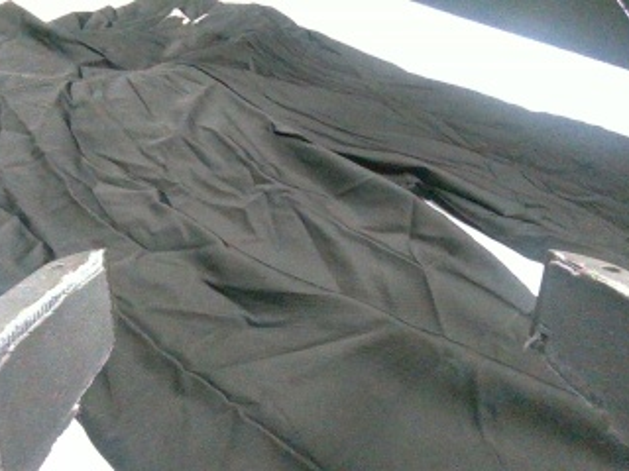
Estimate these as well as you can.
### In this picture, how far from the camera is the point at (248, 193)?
21.5 centimeters

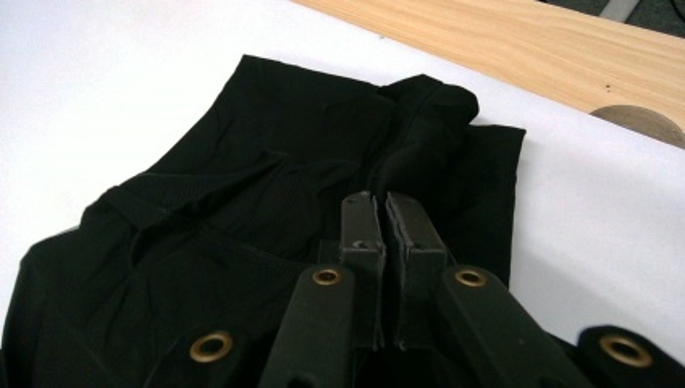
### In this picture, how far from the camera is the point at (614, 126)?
16.3 centimeters

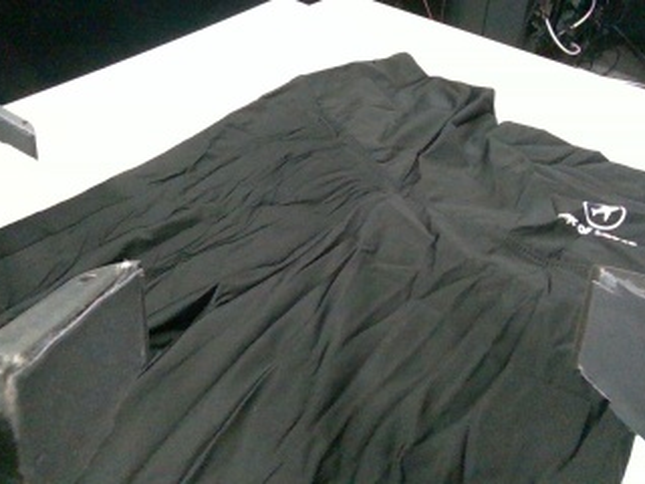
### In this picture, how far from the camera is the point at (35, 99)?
45.2 centimeters

